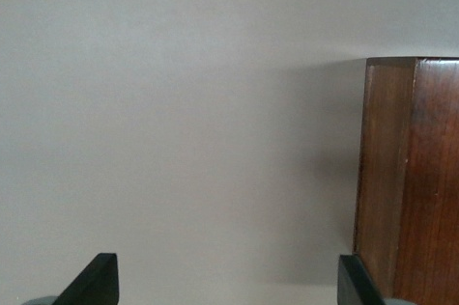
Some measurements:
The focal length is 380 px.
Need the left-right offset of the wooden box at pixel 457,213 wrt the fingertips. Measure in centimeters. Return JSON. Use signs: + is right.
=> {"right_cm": 24.4}
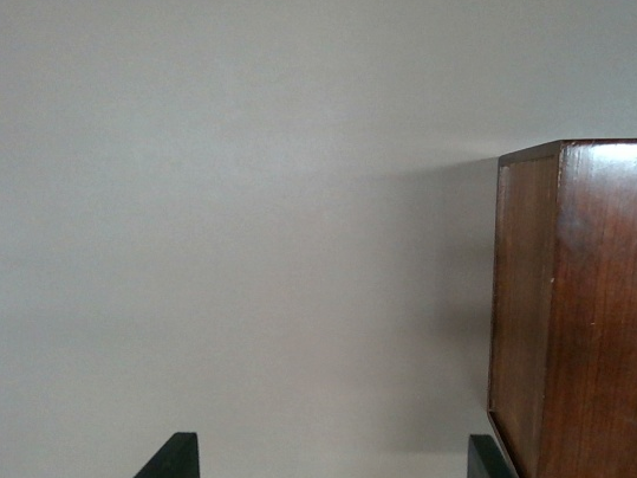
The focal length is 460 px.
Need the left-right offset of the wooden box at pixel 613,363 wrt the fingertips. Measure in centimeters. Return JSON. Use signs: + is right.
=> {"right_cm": 22.9}
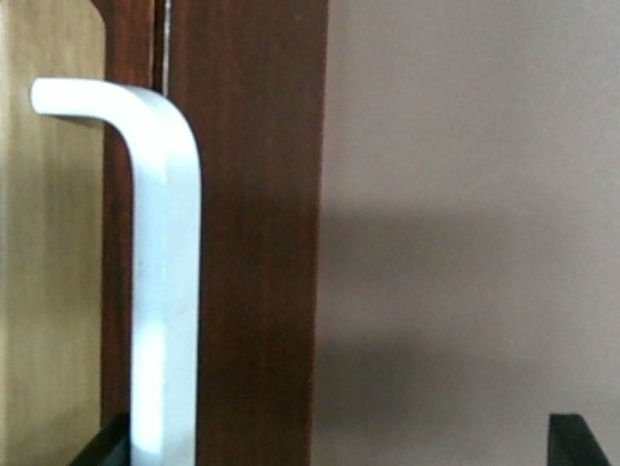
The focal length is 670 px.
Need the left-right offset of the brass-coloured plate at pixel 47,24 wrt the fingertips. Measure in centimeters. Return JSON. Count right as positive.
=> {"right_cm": -6.1}
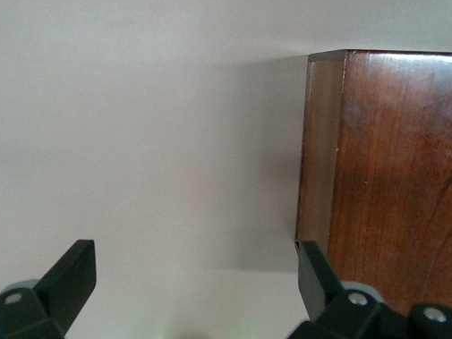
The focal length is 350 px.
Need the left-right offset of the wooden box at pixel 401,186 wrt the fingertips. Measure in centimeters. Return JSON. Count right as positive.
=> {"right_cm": 22.4}
